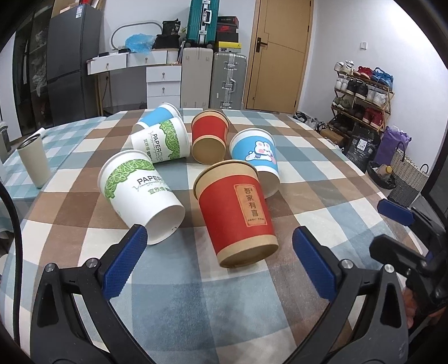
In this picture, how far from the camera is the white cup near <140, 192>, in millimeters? Depth: 158 millimeters.
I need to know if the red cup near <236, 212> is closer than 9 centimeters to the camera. No.
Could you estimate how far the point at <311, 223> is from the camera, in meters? Around 0.231 meters.
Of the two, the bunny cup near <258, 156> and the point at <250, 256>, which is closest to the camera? The point at <250, 256> is closer to the camera.
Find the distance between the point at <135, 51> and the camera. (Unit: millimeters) Roughly 1216 millimeters from the viewpoint.
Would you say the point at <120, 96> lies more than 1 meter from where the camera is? Yes.
